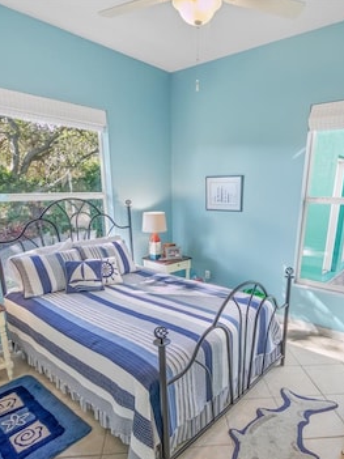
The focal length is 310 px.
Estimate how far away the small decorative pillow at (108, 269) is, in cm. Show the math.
Endpoints: (108, 257), (113, 284)
Actual size ≈ 26.0 cm
Size in the image = √((113 − 108)² + (284 − 257)²) = 27 px
Depth = focal length × actual size / size in the image = 310 × 26.0 / 27 = 298.5 cm
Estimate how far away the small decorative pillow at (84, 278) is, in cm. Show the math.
Endpoints: (66, 276), (103, 276)
Actual size ≈ 32.3 cm
Size in the image = 103 − 66 = 37 px
Depth = focal length × actual size / size in the image = 310 × 32.3 / 37 = 270.6 cm
